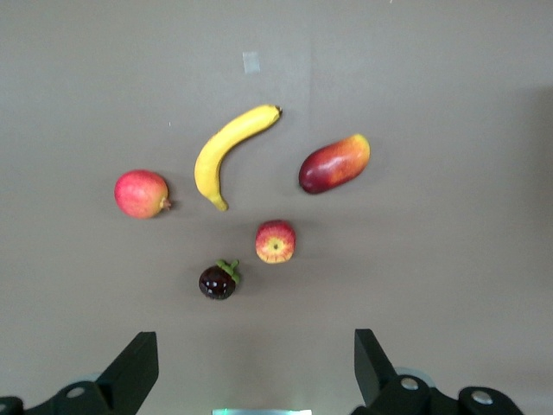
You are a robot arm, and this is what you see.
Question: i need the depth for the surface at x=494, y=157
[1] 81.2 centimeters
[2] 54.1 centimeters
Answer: [2] 54.1 centimeters

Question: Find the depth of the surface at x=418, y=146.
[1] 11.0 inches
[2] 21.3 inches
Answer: [2] 21.3 inches

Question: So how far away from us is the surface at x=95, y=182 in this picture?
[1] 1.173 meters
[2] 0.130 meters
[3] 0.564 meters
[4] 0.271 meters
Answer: [3] 0.564 meters

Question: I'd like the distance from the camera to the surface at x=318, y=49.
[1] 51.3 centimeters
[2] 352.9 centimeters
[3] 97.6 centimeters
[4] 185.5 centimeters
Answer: [1] 51.3 centimeters

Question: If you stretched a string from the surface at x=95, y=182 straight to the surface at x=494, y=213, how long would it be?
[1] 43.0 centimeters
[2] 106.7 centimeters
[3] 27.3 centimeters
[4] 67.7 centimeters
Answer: [4] 67.7 centimeters

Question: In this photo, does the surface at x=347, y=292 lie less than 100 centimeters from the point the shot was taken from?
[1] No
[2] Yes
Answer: [2] Yes

